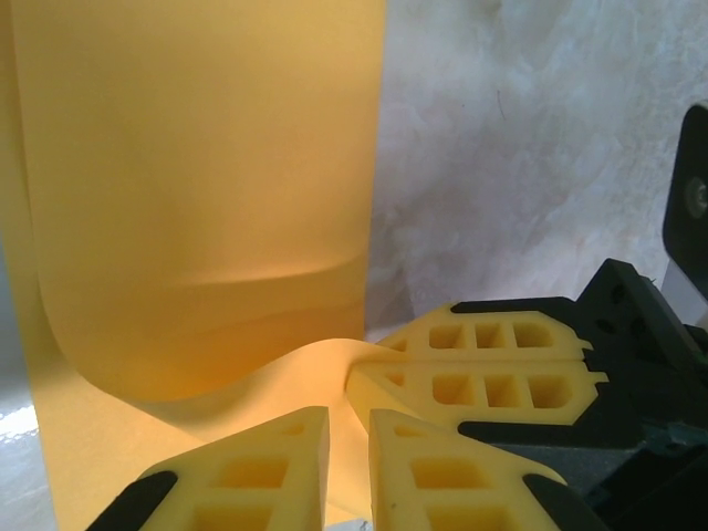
I want to know how far the paper seen at (x=200, y=188) is from pixel (x=569, y=322). No need to be exact.
Answer: 10 cm
distance camera pixel (x=259, y=292)
No need to be exact.
Answer: 12 cm
Which is closer to where the photo was taken from, pixel (x=228, y=371) or pixel (x=135, y=39)?
Answer: pixel (x=135, y=39)
depth from camera for the paper seen at (x=200, y=188)
No need to be exact.
Answer: 11 cm
does pixel (x=152, y=429) sit further than 5.3 cm away from the lens
Return a boolean.
Answer: true
distance camera pixel (x=352, y=449)
No need to be exact.
Answer: 13 cm
Give an estimate of the distance between pixel (x=352, y=449) and pixel (x=228, y=371). No need to be exact.
Answer: 4 cm
Estimate how far pixel (x=152, y=429) lies from pixel (x=245, y=281) in the physical scene. No need to be exact.
Answer: 5 cm
